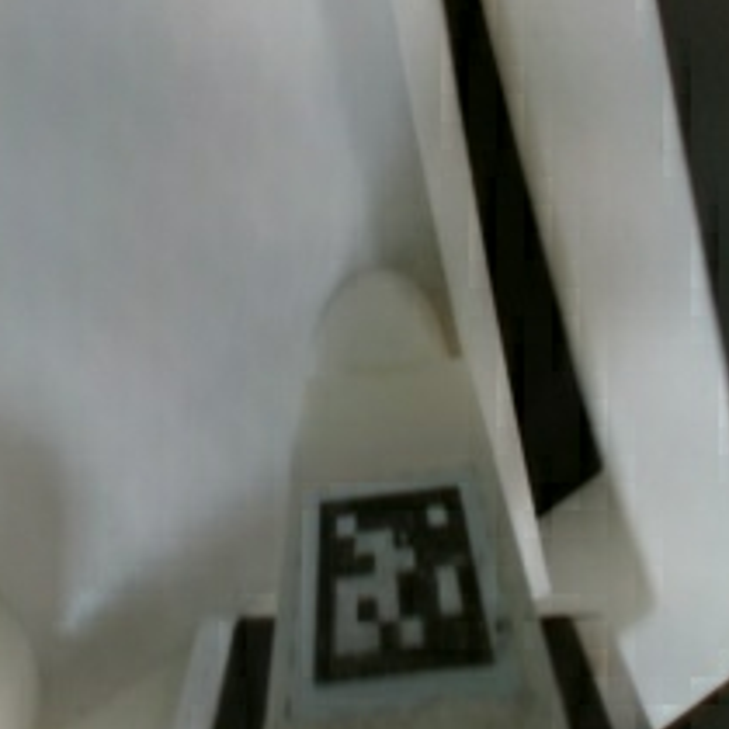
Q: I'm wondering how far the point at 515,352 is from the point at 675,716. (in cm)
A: 6 centimeters
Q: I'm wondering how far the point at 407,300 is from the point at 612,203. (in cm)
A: 4 centimeters
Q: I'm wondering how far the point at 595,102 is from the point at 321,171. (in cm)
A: 5 centimeters
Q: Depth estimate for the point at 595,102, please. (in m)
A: 0.09 meters
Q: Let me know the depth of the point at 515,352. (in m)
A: 0.12 meters
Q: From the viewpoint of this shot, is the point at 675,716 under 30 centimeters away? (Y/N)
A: Y
